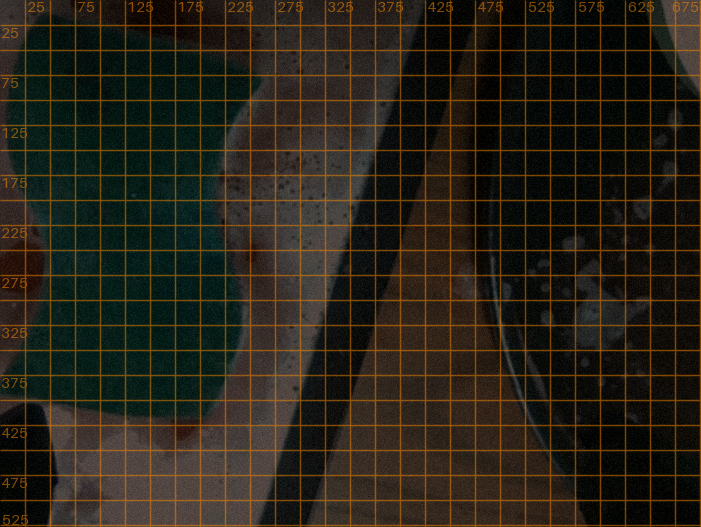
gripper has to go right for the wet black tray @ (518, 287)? yep
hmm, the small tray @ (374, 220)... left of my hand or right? right
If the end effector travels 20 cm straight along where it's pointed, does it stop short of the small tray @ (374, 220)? nope
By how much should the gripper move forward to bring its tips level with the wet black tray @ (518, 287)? about 14.1 cm
